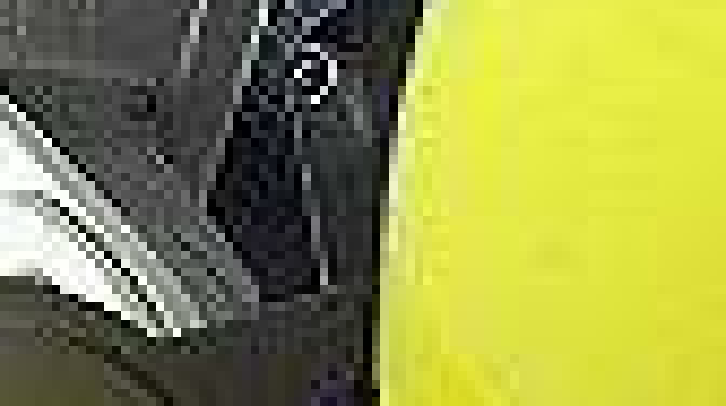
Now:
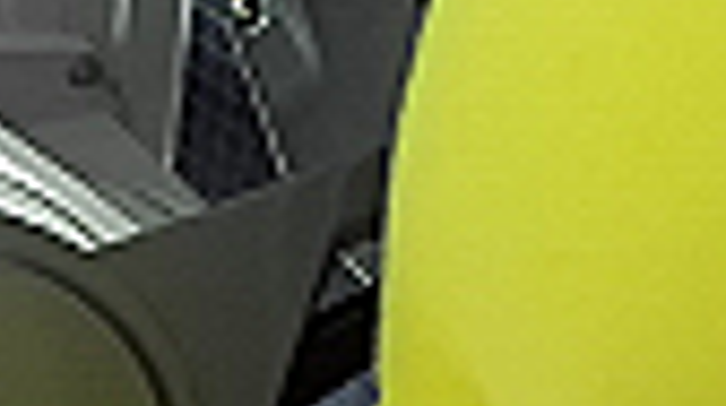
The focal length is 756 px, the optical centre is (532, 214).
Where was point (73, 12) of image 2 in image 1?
[142, 49]
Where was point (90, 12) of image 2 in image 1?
[159, 52]
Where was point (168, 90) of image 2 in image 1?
[215, 133]
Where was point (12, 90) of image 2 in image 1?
[70, 113]
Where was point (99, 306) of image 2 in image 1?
[159, 397]
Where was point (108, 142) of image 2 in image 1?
[149, 174]
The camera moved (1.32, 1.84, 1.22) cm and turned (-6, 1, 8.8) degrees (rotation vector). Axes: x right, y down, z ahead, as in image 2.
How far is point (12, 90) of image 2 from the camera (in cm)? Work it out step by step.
In image 1: (70, 113)
Lens distortion: small
With the camera's turn undone = (70, 113) rotated by (6, -1, -8.8) degrees = (28, 105)
Parallax in x = 28 − 12 = 16 px
Pixels from centre = 28 − 532 = -504 px
Depth = (focal length × move right − pixels from centre × move ahead) ÷ parallax = (756 × 1.32 − (-504) × 1.22) ÷ 16 = (997.92 − (-614.88)) ÷ 16 = 1612.8 ÷ 16 = 100.8 cm
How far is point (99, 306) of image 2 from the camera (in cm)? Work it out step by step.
In image 1: (159, 397)
Lens distortion: small
With the camera's turn undone = (159, 397) rotated by (6, -1, -8.8) degrees = (177, 371)
Parallax in x = 177 − 99 = 78 px
Pixels from centre = 177 − 532 = -355 px
Depth = (focal length × move right − pixels from centre × move ahead) ÷ parallax = (756 × 1.32 − (-355) × 1.22) ÷ 78 = (997.92 − (-433.1)) ÷ 78 = 1431.02 ÷ 78 = 18.3 cm
